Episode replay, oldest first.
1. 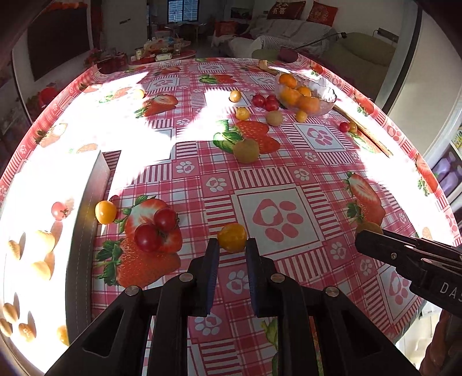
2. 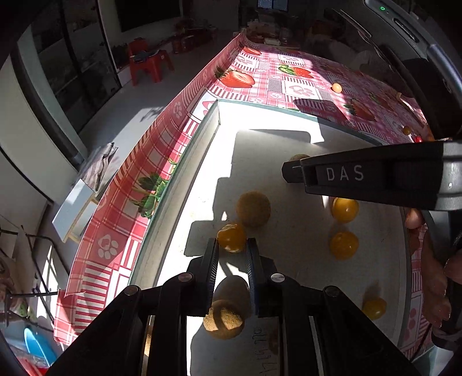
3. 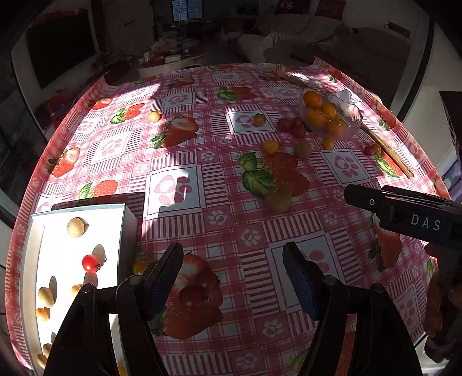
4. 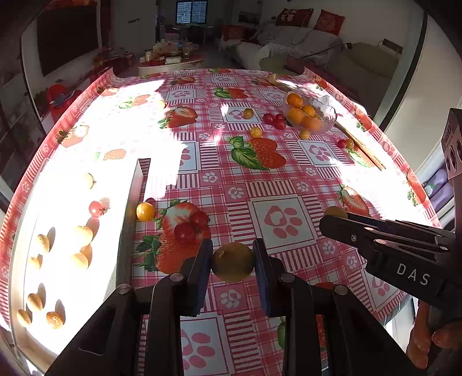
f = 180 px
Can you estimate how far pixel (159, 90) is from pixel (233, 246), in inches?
18.6
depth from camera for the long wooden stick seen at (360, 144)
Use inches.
12.9
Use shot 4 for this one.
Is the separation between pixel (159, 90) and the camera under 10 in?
No
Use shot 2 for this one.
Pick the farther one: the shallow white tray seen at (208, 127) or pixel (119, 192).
shallow white tray seen at (208, 127)
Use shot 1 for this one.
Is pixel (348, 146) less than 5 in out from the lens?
No
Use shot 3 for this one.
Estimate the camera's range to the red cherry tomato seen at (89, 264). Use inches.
5.1
